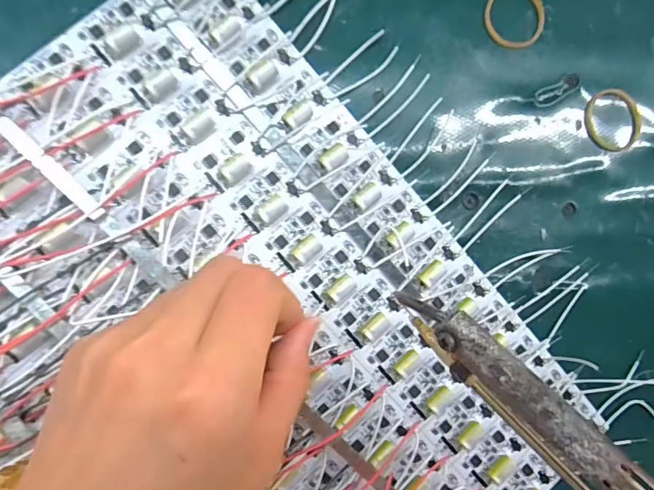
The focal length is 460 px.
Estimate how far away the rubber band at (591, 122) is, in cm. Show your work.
Opposite edges: (612, 88), (612, 152)
Physical size ≈ 3.2 cm
Size in pixels = 152 − 88 = 64 px
Depth = focal length × physical size ÷ size in pixels = 460 × 3.2 ÷ 64 = 23.0 cm
